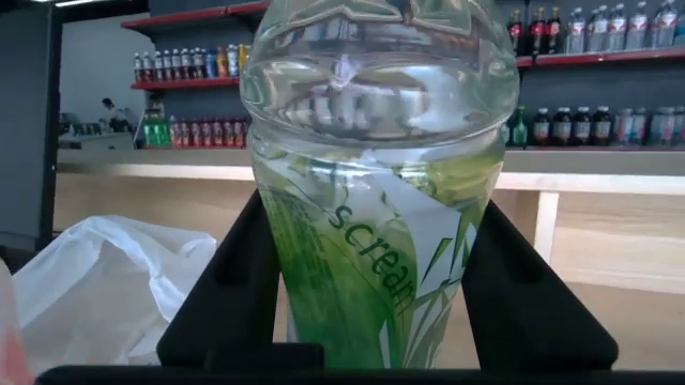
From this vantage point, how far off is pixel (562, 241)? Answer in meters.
about 0.429 m
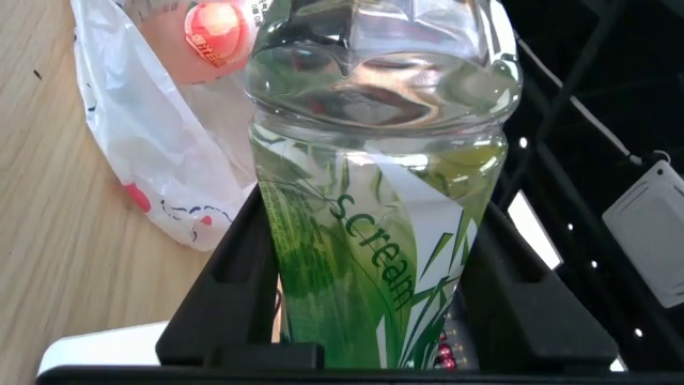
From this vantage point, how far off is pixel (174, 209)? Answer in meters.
about 0.231 m
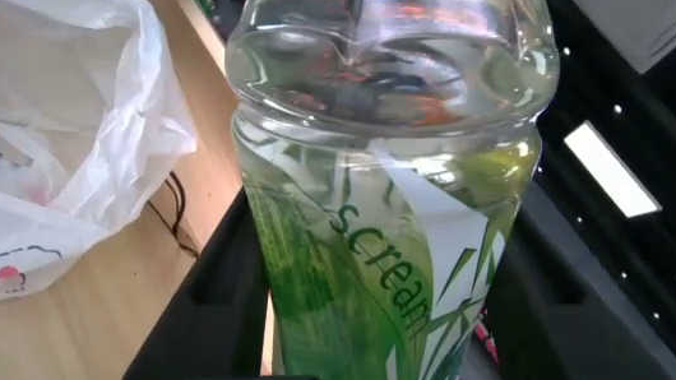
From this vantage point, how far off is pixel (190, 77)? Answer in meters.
about 0.603 m
